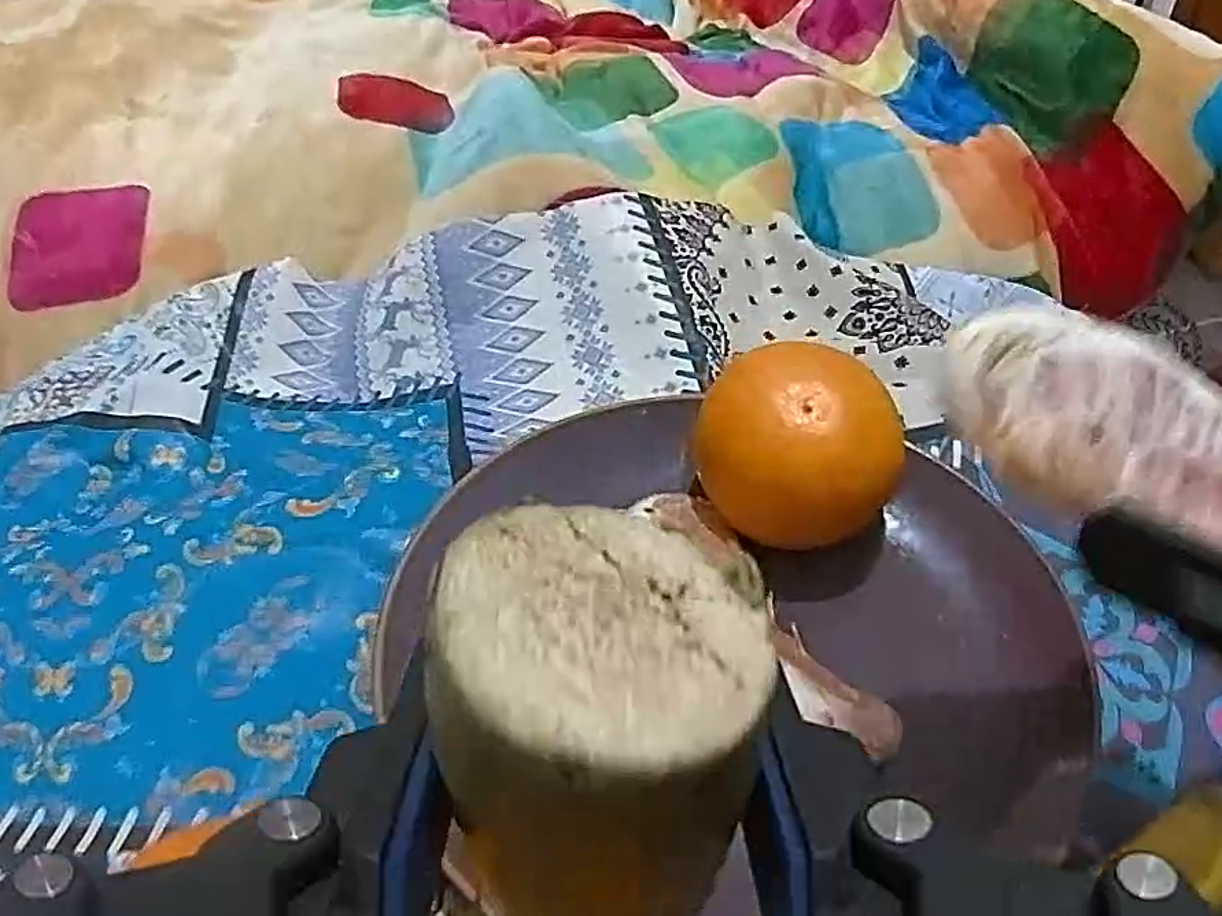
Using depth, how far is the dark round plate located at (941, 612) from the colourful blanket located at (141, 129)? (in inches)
21.2 inches

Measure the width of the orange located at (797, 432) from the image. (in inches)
2.5 inches

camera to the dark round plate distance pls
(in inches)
9.3 inches

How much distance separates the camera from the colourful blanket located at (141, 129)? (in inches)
18.6 inches

